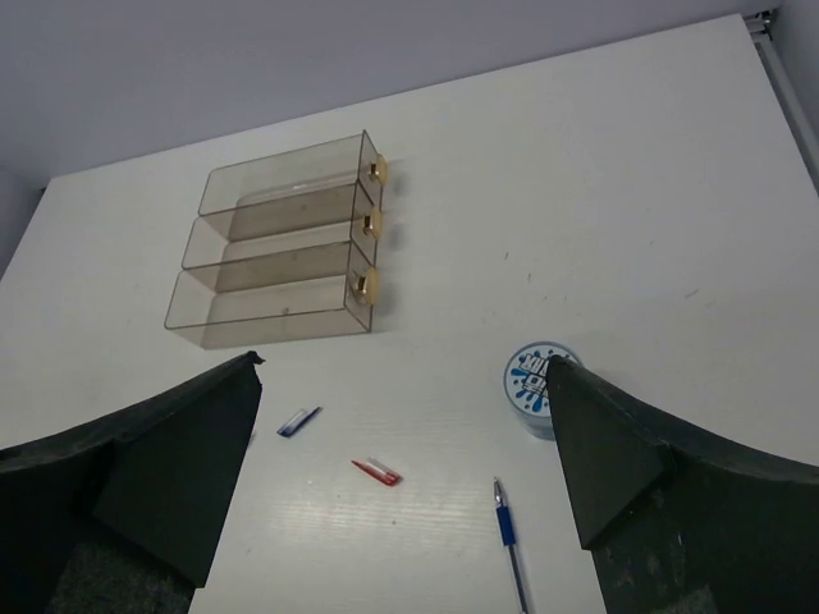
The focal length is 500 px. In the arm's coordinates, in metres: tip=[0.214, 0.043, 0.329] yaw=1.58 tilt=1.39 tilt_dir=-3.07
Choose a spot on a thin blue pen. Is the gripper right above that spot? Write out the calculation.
Thin blue pen: pixel (508, 531)
Going straight down, the gripper lands at: (539, 504)
Offset right in the picture ≈ -0.026 m
Offset up in the picture ≈ -0.021 m
Picture right, in the arm's axes = (cos(yaw), sin(yaw)) = (cos(1.58), sin(1.58)) = (-0.009, 1.000)
Picture up, in the arm's axes = (-sin(yaw), cos(yaw)) = (-1.000, -0.009)
Move = offset right · picture right + offset up · picture up = -0.026 · (-0.009, 1.000) + (-0.021) · (-1.000, -0.009) = (0.021, -0.026) m
New position = tip + move = (0.214, 0.043) + (0.021, -0.026) = (0.235, 0.017) m
Distance to move = √(0.021² + (-0.026)²) = 0.033 m
Lined up (within 0.02 m)? 0.033 ≥ 0.02, so no
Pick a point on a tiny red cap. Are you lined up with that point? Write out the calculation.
Tiny red cap: pixel (378, 472)
Going straight down, the gripper lands at: (539, 504)
Offset right in the picture ≈ -0.145 m
Offset up in the picture ≈ 0.033 m
Picture right, in the arm's axes = (cos(yaw), sin(yaw)) = (cos(1.58), sin(1.58)) = (-0.009, 1.000)
Picture up, in the arm's axes = (-sin(yaw), cos(yaw)) = (-1.000, -0.009)
Move = offset right · picture right + offset up · picture up = -0.145 · (-0.009, 1.000) + 0.033 · (-1.000, -0.009) = (-0.032, -0.145) m
New position = tip + move = (0.214, 0.043) + (-0.032, -0.145) = (0.182, -0.102) m
Distance to move = √((-0.032)² + (-0.145)²) = 0.148 m
Lined up (within 0.02 m)? 0.148 ≥ 0.02, so no
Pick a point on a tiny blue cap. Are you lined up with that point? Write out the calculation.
Tiny blue cap: pixel (298, 421)
Going straight down, the gripper lands at: (539, 504)
Offset right in the picture ≈ -0.234 m
Offset up in the picture ≈ 0.088 m
Picture right, in the arm's axes = (cos(yaw), sin(yaw)) = (cos(1.58), sin(1.58)) = (-0.009, 1.000)
Picture up, in the arm's axes = (-sin(yaw), cos(yaw)) = (-1.000, -0.009)
Move = offset right · picture right + offset up · picture up = -0.234 · (-0.009, 1.000) + 0.088 · (-1.000, -0.009) = (-0.086, -0.235) m
New position = tip + move = (0.214, 0.043) + (-0.086, -0.235) = (0.128, -0.192) m
Distance to move = √((-0.086)² + (-0.235)²) = 0.250 m
Lined up (within 0.02 m)? 0.250 ≥ 0.02, so no
